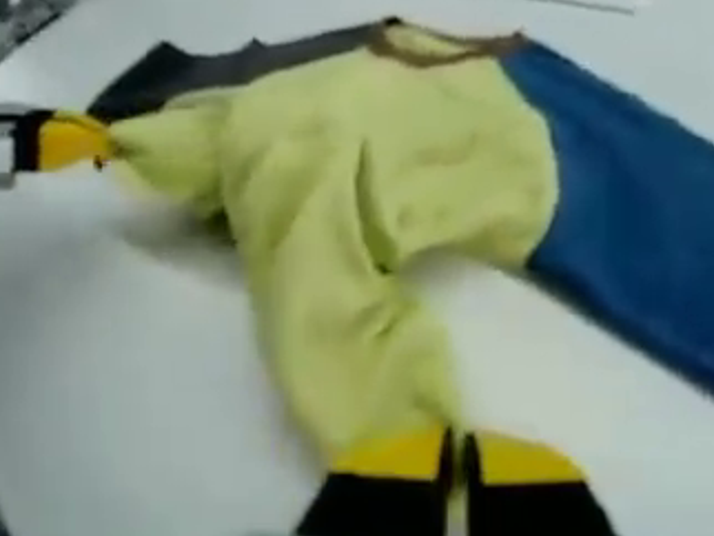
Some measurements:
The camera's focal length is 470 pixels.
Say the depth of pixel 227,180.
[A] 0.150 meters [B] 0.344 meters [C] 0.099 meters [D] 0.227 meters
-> D
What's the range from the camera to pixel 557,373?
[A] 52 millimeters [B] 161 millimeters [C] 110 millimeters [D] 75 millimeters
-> B
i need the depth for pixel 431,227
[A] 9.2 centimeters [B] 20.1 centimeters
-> B
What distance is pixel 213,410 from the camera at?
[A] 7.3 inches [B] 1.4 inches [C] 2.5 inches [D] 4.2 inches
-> A
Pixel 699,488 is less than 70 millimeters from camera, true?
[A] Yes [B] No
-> B
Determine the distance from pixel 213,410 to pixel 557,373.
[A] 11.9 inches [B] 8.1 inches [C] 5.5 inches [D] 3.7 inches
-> C
